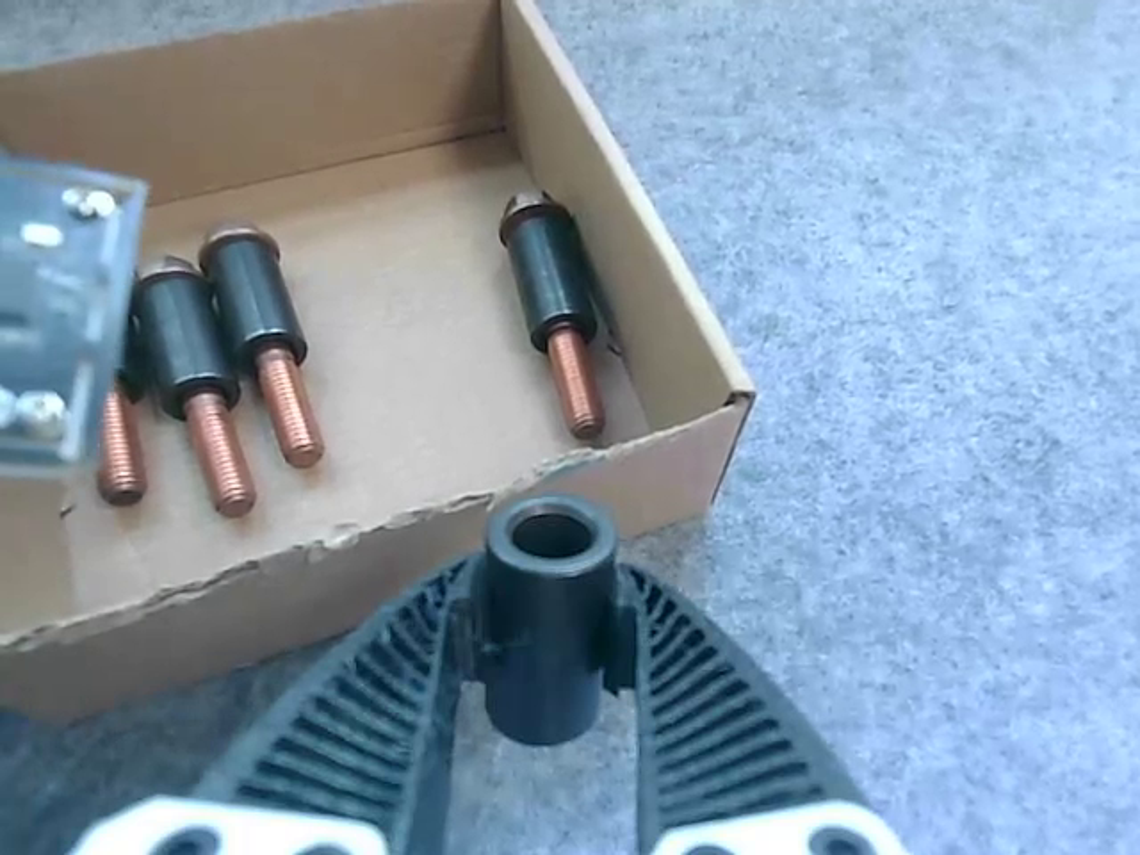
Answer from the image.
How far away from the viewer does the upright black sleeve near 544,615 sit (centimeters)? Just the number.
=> 11.3
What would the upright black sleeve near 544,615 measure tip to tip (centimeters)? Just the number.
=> 4.1
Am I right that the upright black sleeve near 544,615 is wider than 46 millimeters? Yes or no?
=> no
